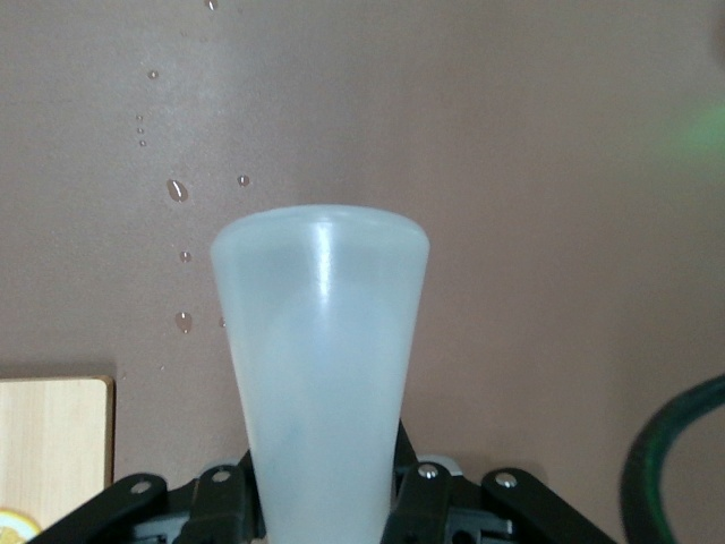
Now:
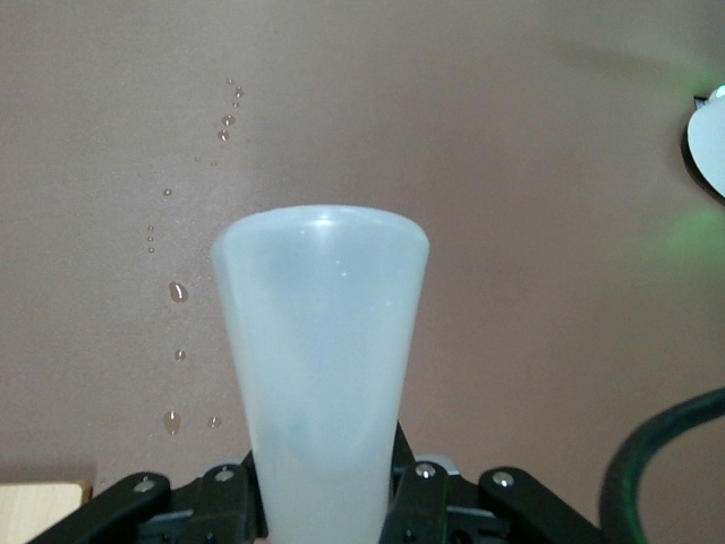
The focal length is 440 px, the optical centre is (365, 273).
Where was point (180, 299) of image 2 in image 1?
[180, 198]
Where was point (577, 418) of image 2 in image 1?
[574, 317]
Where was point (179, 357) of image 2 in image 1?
[185, 258]
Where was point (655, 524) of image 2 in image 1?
[630, 408]
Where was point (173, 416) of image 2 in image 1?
[184, 316]
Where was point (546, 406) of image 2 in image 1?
[547, 306]
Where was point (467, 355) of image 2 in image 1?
[474, 256]
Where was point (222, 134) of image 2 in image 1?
[209, 1]
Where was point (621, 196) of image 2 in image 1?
[652, 85]
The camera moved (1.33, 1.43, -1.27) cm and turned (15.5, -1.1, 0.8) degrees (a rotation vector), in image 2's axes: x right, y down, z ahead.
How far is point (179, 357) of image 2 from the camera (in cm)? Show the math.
In image 1: (185, 258)
Lens distortion: small
Without the rotation = (185, 258) rotated by (-15.5, 1.1, -0.8) degrees = (190, 381)
Shift in y = 381 - 357 = 24 px
Pixels from centre = 381 - 273 = 108 px
Depth = (focal length · move down - pixels from centre · move ahead) / shift = (440 · 1.43 - 108 · (-1.27)) / 24 = (629.2 - (-137.16)) / 24 = 766.36 / 24 = 31.9 cm
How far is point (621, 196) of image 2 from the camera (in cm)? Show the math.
In image 1: (652, 85)
Lens distortion: small
Without the rotation = (652, 85) rotated by (-15.5, 1.1, -0.8) degrees = (641, 209)
Shift in x = 641 - 621 = 20 px
Pixels from centre = 641 - 365 = 276 px
Depth = (focal length · move right - pixels from centre · move ahead) / shift = (440 · 1.33 - 276 · (-1.27)) / 20 = (585.2 - (-350.52)) / 20 = 935.72 / 20 = 46.8 cm
